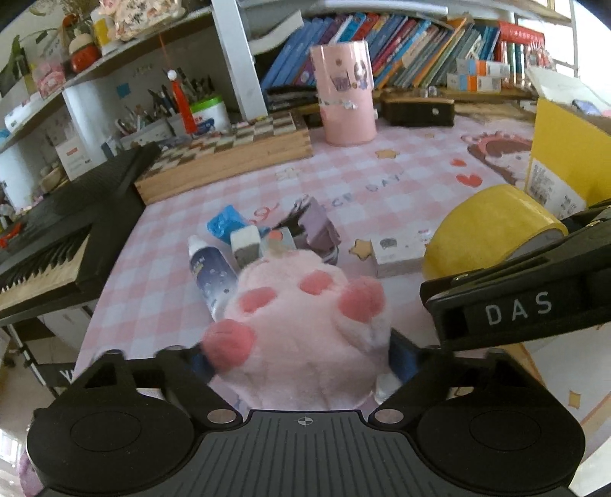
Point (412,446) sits 1.9 in from the camera.
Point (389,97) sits 16.6 in from the camera.
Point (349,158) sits 14.7 in from the camera.
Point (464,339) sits 3.0 in from the camera.
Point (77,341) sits 36.1 in from the camera.
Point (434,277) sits 5.8 in from the camera.
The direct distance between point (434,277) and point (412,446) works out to 4.4 in.
